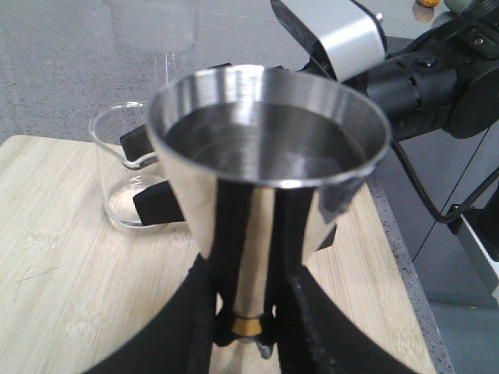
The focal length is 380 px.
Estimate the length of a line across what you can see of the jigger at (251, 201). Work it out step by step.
True size ≈ 7.1 cm
Edge pixels: (251, 65), (251, 340)
Size in the image = 340 - 65 = 275 px
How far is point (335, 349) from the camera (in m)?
0.070
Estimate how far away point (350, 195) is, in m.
0.080
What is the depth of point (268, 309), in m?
0.083
